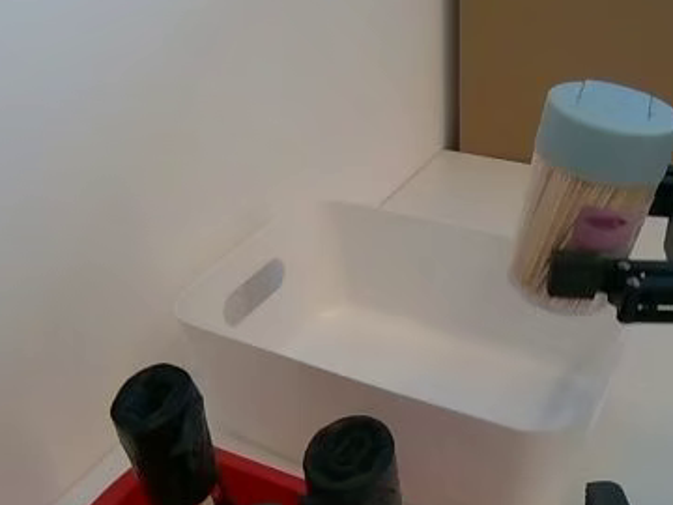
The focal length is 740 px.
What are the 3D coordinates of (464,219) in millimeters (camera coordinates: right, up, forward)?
(146, 37, 828)

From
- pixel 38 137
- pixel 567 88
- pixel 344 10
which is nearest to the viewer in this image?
pixel 567 88

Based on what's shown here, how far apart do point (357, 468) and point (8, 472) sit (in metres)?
0.290

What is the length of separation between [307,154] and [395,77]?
0.182 metres

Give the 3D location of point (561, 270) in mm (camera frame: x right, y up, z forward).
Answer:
(86, -7, 276)

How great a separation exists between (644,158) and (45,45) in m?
0.360

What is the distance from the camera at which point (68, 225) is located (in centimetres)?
50.2

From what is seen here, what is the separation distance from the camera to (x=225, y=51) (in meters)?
0.595

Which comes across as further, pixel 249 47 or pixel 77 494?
pixel 249 47

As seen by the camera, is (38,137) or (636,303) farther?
(38,137)

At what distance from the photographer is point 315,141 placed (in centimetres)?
73.1

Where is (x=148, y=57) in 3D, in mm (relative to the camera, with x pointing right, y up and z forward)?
(-130, 136, 532)

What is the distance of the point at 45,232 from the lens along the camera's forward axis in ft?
1.607

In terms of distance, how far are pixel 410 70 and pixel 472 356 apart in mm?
392

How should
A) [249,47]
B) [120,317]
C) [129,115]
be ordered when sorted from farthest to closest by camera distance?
[249,47], [120,317], [129,115]

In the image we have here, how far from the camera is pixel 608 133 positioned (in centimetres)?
25.6

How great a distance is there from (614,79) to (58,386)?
66.3cm

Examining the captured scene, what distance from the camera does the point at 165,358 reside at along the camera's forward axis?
613mm

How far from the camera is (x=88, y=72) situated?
49.2cm

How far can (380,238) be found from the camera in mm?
632

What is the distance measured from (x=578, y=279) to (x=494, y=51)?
2.218 ft

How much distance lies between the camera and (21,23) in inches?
17.54
